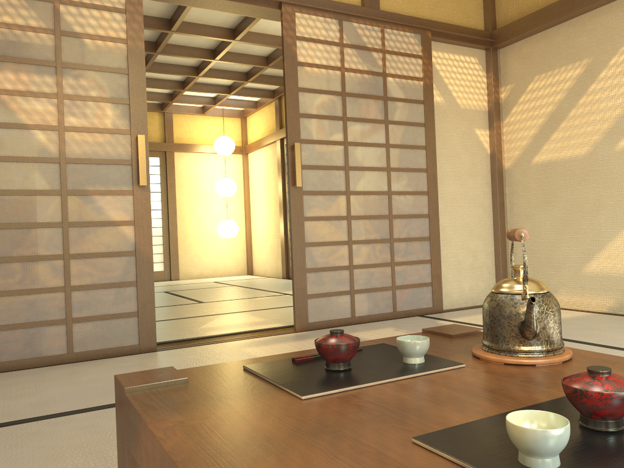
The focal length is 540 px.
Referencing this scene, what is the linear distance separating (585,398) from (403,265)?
3.42 m

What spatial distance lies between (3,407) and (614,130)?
408cm

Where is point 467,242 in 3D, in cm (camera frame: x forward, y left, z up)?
(461, -133, -8)

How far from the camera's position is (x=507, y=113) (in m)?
4.71

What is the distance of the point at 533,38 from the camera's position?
4449mm

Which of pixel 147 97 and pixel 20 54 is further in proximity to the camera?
pixel 147 97

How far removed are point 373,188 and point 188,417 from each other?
326 cm

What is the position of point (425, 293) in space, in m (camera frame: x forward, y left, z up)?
(4.25, -0.89, -0.47)

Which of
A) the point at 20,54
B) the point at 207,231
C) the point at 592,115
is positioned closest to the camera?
the point at 20,54

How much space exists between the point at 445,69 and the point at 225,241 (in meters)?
6.07

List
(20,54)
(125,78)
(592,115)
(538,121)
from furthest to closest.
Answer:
(538,121), (592,115), (125,78), (20,54)

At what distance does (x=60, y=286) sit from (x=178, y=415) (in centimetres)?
240

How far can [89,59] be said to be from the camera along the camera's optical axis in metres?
3.12

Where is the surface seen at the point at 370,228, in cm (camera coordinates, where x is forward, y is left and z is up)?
(402, -44, 4)

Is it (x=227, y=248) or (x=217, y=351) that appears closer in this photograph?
(x=217, y=351)

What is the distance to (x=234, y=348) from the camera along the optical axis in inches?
126

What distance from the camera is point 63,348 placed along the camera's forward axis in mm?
3017

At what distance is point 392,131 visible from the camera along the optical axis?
163 inches

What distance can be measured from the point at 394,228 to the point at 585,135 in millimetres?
1594

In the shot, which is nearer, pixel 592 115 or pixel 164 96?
pixel 592 115

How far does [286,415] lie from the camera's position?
90cm

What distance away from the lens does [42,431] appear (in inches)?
74.0

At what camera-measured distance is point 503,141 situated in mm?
4748
